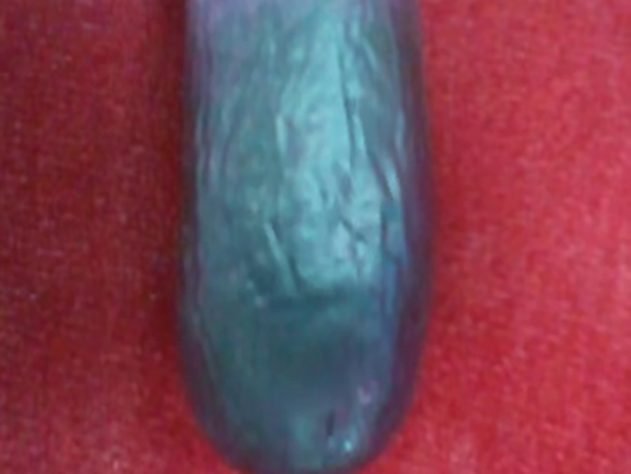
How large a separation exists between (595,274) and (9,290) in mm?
116

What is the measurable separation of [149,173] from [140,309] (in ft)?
0.089

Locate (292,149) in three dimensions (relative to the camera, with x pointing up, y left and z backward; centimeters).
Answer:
(1.4, 0.4, -17.1)

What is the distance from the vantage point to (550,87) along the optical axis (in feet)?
0.673

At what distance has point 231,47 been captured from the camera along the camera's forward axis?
176 millimetres

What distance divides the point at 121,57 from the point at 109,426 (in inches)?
2.88

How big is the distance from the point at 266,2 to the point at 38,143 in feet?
0.218

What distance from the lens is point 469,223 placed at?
0.677 feet

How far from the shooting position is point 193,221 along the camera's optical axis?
177 mm

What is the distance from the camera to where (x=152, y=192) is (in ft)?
0.707

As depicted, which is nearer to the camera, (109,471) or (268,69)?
(268,69)

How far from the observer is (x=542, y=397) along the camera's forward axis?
20.4cm

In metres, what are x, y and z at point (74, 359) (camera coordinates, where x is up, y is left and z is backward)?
(-0.025, 0.048, -0.216)

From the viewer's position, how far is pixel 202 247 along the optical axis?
0.175m

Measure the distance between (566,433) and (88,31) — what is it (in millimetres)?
123

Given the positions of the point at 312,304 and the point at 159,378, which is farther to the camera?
the point at 159,378

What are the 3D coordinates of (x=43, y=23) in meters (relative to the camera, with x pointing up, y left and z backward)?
(0.042, 0.053, -0.218)

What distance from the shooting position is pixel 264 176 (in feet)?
0.564

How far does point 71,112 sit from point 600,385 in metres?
0.117

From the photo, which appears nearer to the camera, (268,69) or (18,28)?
(268,69)

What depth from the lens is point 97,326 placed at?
21.6cm
